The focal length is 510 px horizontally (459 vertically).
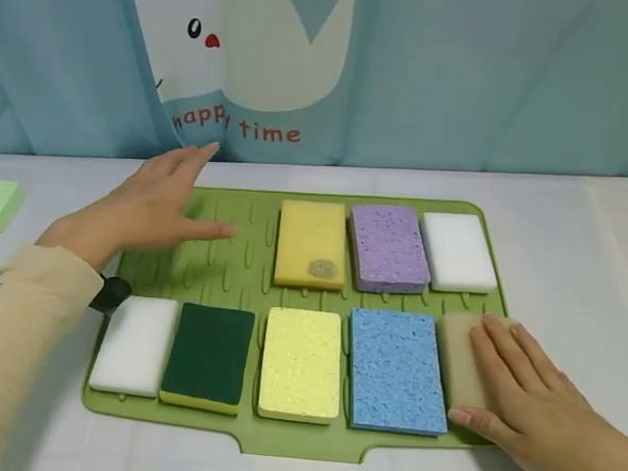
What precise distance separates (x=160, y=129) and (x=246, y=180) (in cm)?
14.3

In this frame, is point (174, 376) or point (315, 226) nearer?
point (174, 376)

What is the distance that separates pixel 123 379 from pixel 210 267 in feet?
0.526

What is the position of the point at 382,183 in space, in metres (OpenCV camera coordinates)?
(0.081, -0.069, 0.640)

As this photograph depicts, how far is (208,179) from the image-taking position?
0.597m

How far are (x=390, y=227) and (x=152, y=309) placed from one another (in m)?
0.265

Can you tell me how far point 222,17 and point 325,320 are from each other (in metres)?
0.345

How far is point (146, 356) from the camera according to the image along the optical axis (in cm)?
43.0

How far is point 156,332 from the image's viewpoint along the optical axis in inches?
17.49

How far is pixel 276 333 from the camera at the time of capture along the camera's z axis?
45.9 centimetres

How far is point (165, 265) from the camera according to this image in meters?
0.525

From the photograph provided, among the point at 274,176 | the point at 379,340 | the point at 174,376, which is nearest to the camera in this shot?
the point at 174,376

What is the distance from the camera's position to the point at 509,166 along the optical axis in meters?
0.676

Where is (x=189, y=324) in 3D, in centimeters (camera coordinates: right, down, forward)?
(-11.3, 9.1, 45.1)

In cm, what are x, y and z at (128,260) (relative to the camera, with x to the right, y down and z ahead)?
(-20.0, 3.0, 52.5)

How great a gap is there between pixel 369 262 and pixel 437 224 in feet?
0.329

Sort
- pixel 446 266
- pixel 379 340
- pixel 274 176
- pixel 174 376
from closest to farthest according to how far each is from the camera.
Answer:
pixel 174 376 → pixel 379 340 → pixel 446 266 → pixel 274 176

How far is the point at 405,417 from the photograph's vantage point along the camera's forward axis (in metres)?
0.431

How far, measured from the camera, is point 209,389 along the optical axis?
41.4 centimetres

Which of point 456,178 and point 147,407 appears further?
point 456,178

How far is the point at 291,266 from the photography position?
0.513 meters

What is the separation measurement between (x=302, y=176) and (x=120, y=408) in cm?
35.9

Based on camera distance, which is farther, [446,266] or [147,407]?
[446,266]
